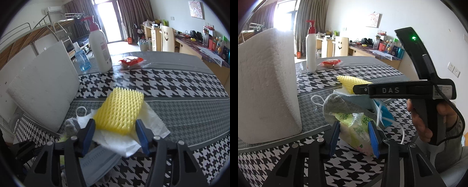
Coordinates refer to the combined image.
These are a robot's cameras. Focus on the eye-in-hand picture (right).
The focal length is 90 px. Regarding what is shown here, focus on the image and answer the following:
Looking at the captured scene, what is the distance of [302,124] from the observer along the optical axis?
0.146 meters

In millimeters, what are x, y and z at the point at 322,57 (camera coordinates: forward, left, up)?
(1811, 731, 1010)

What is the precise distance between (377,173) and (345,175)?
0.166 ft

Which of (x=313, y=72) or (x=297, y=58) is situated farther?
(x=297, y=58)

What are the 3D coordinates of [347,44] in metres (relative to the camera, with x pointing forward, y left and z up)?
(0.893, 0.074, 0.651)

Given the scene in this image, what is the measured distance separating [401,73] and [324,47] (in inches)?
68.36

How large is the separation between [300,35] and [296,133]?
3.646 metres

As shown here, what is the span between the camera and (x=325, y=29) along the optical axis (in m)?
2.465

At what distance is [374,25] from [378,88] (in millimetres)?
1599

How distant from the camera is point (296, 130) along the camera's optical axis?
119 mm

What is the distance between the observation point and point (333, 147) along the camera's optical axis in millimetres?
74

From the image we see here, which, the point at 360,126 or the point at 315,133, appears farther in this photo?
the point at 315,133

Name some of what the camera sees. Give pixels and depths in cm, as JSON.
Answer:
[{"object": "red packet", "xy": [330, 63], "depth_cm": 33.2}, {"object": "blue face mask", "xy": [383, 113], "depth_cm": 15.1}, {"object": "white pump bottle", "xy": [311, 51], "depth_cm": 23.9}, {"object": "houndstooth tablecloth", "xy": [367, 72], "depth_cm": 36.4}, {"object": "green tissue pack", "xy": [354, 129], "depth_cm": 9.3}, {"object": "grey cloth", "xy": [338, 106], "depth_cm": 11.9}]

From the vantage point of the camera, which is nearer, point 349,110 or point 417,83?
point 417,83

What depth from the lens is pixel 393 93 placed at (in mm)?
72

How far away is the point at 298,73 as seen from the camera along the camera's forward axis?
28.0 cm

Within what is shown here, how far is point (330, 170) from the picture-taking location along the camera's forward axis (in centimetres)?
9.8

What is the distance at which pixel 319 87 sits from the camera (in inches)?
9.26
